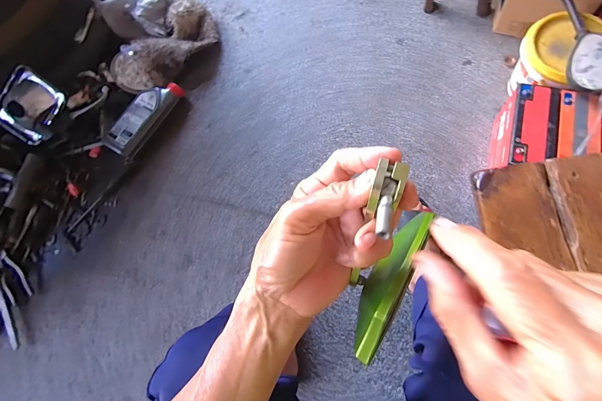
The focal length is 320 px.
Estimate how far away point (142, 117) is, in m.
0.848
